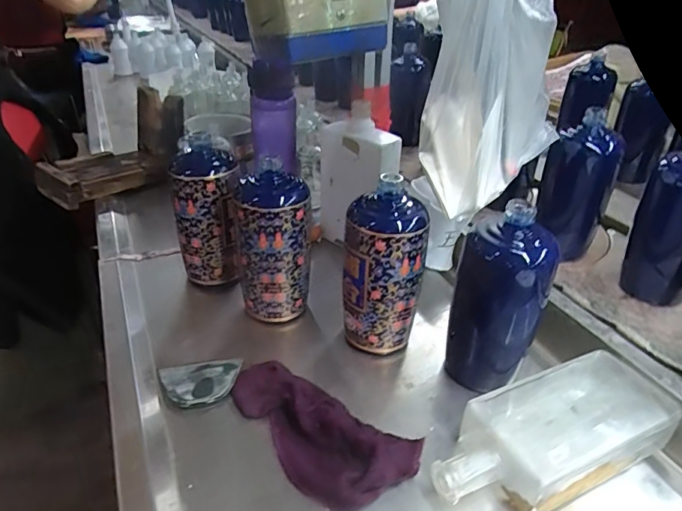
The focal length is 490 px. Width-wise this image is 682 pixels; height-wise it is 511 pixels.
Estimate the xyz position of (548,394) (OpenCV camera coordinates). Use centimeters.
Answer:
(18.3, 12.3, 42.9)

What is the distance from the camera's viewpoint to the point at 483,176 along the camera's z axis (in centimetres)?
49.5

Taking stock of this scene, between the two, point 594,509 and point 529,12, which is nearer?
point 594,509

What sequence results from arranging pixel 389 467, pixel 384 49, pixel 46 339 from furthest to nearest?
pixel 46 339 > pixel 384 49 > pixel 389 467

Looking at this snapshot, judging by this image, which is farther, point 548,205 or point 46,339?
point 46,339

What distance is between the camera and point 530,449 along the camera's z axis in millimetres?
378

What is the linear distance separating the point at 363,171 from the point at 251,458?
373 mm

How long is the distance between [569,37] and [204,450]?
2.334 metres

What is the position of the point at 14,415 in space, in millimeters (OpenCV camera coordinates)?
(-800, 392, 1191)

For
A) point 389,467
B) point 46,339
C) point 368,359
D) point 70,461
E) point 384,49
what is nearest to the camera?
point 389,467

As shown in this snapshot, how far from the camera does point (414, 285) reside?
48.7 centimetres

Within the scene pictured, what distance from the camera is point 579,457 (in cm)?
38.0

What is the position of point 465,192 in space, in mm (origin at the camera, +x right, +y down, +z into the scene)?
(122, -62, 477)

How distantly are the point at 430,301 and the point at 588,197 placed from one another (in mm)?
241

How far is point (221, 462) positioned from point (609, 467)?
0.319m

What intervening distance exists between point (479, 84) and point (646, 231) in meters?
0.288

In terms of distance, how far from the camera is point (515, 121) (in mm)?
516

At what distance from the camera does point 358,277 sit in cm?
47.9

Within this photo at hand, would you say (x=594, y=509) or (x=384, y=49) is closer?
(x=594, y=509)

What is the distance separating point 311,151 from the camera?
0.786m

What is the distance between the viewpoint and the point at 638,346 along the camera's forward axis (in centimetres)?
50.6

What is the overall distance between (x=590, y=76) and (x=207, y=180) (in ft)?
2.437

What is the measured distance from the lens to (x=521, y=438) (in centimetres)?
38.6
